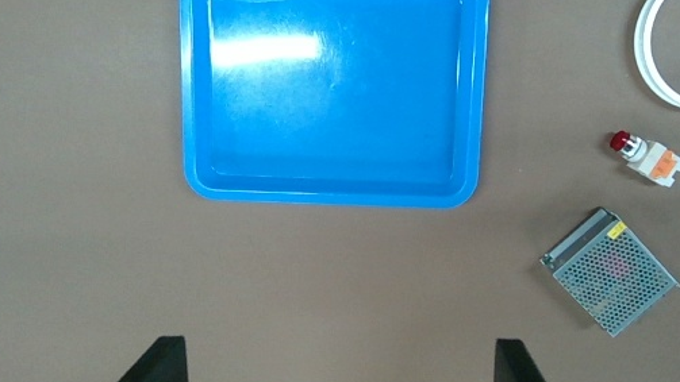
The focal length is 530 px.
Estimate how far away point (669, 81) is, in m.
0.600
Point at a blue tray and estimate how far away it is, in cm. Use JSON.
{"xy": [334, 73], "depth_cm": 60.3}
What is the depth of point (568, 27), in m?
0.593
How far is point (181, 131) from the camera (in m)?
0.617
